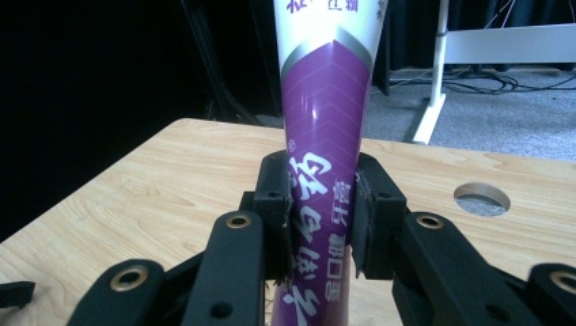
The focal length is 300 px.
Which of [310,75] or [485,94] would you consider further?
[485,94]

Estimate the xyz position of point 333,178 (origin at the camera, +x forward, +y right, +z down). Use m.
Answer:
(0.083, 0.013, 0.004)

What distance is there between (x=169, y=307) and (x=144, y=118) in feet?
4.114

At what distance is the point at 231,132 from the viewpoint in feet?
1.760

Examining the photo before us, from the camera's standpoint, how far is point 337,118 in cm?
8.0

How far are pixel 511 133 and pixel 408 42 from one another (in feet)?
3.083

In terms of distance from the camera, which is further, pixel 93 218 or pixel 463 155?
pixel 93 218

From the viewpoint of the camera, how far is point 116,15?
100.3cm

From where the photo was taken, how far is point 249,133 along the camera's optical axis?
51.8cm

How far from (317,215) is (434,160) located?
0.335m

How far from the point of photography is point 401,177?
357 mm

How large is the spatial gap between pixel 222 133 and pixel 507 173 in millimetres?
426

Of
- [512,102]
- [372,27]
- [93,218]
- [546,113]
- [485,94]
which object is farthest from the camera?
[485,94]

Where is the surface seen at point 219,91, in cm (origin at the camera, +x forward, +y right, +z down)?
(154.4, -35.6, -37.1)

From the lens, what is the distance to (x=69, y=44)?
34.80 inches

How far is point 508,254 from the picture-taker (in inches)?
10.01

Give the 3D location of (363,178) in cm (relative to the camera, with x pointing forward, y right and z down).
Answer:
(8.5, 2.2, 0.5)

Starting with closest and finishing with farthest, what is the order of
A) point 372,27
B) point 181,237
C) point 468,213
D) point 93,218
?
1. point 372,27
2. point 468,213
3. point 181,237
4. point 93,218

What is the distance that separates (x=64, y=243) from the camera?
37.6 cm

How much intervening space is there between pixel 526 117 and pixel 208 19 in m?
1.570

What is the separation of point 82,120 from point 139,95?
0.240 meters

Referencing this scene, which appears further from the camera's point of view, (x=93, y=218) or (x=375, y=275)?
(x=93, y=218)

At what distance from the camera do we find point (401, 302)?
0.236ft
